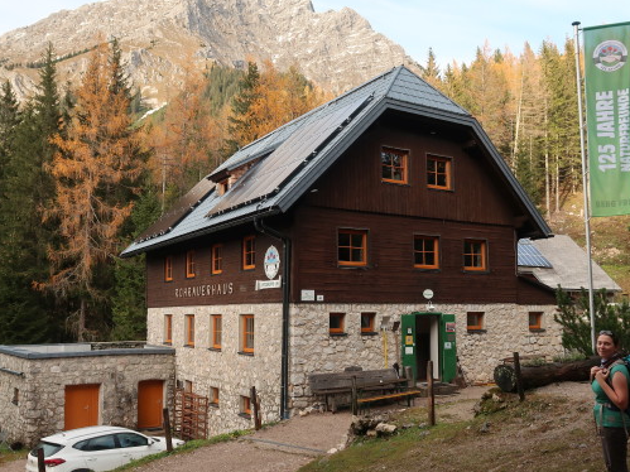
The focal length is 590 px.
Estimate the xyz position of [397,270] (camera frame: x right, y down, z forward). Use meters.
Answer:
(2.69, 1.14, 19.28)

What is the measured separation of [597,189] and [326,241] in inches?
300

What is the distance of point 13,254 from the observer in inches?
1368

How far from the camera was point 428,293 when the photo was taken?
64.4ft

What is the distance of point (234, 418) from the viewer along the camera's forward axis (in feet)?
64.2

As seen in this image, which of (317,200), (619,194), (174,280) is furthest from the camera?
(174,280)

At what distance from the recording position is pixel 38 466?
46.9 ft

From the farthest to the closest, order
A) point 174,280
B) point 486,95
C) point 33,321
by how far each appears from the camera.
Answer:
1. point 486,95
2. point 33,321
3. point 174,280

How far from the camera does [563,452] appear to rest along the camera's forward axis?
8.16 metres

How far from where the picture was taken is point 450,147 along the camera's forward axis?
20.7 meters

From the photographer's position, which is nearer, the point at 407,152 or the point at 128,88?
the point at 407,152

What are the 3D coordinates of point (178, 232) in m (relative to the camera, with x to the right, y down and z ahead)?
(-5.49, -0.12, 23.84)

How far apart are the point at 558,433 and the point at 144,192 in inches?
1348

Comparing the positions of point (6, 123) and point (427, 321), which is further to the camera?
point (6, 123)

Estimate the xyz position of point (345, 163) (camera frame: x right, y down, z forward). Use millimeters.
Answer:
(945, -2255, 18463)

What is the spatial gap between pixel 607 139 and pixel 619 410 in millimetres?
11429

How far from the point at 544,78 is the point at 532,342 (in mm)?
49763

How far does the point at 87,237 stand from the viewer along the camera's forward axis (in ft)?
113

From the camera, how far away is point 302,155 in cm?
1870

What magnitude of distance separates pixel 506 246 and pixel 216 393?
1199cm

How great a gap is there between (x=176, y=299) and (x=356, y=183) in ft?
35.4

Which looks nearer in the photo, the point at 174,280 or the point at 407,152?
the point at 407,152

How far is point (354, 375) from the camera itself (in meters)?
16.9
